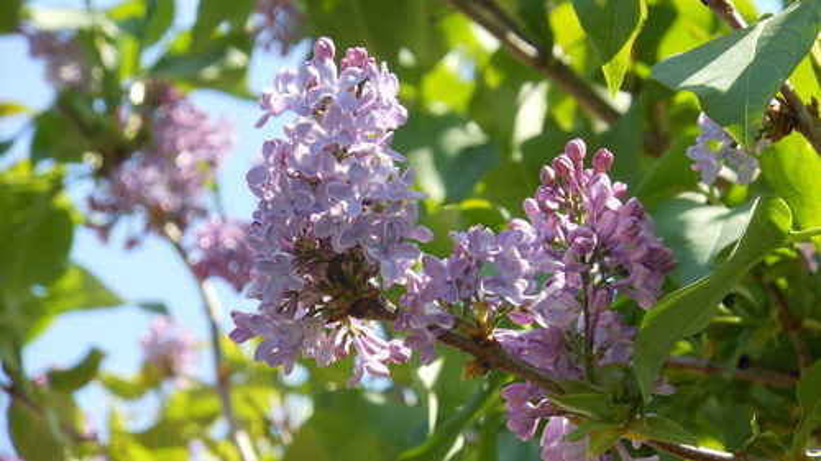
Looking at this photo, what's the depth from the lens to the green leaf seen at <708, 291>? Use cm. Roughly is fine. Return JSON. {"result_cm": 70}
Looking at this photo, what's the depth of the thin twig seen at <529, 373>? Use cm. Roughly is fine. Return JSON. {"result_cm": 70}
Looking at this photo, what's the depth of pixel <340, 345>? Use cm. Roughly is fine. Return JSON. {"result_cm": 72}
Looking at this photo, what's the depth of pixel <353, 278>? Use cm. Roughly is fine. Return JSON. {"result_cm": 69}
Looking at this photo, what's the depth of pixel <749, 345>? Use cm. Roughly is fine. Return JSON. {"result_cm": 89}
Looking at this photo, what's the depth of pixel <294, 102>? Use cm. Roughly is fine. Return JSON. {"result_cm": 72}
